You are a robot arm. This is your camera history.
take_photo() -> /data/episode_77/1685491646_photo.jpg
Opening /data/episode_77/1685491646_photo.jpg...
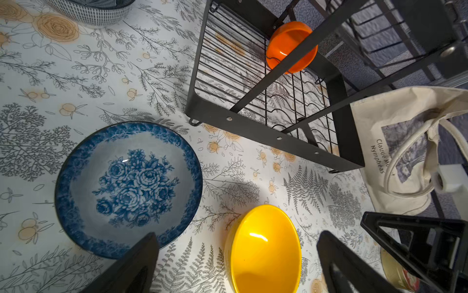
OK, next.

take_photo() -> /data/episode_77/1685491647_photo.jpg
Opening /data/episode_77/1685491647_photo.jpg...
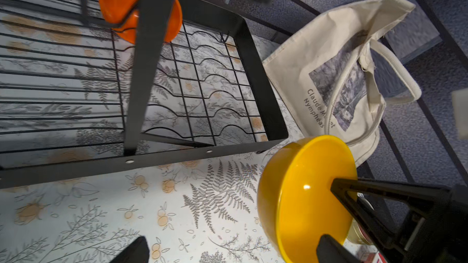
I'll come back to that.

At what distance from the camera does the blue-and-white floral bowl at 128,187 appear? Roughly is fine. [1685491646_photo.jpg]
About 7 inches

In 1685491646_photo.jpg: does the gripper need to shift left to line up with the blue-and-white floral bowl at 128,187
Yes

